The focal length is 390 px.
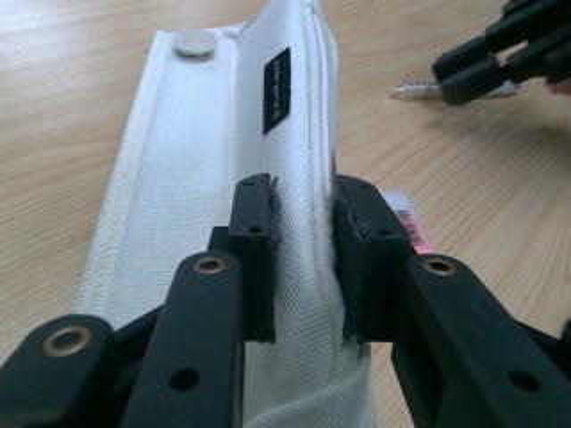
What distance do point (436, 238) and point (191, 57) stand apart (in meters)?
0.191

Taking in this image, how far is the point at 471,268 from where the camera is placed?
0.745 ft

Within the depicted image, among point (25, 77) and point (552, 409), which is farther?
point (25, 77)

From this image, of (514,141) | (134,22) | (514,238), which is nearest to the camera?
(514,238)

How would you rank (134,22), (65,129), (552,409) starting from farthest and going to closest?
(134,22), (65,129), (552,409)

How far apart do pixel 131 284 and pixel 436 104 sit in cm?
26.9

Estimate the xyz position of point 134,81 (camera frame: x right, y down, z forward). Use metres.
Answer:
(-0.095, -0.084, 0.242)

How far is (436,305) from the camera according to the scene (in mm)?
65

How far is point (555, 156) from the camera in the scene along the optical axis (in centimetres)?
31.9

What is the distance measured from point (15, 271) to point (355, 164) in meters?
0.192

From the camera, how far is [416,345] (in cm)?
7.6

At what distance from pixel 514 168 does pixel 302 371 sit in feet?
0.896

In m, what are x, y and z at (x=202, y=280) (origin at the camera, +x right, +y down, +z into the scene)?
(-0.015, 0.012, 0.071)

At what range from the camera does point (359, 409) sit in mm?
92

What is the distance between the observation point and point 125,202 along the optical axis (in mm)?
186

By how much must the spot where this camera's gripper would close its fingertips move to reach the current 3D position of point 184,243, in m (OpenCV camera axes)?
(-0.055, 0.012, 0.068)

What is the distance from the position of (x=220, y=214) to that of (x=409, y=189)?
128 mm

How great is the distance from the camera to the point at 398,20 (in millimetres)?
385

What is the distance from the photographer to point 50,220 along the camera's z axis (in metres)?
0.177

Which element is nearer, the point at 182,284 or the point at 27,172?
the point at 182,284

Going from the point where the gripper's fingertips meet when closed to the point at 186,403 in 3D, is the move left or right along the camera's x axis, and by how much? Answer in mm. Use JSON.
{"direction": "left", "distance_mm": 20}

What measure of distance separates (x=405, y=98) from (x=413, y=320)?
0.268 m

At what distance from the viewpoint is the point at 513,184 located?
283mm

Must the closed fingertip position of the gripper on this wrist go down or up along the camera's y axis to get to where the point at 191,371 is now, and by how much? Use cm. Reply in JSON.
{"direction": "down", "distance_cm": 2.0}

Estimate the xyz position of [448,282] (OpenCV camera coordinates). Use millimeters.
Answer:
(30, 13, 72)

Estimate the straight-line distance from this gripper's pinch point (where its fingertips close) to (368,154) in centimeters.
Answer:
16.1
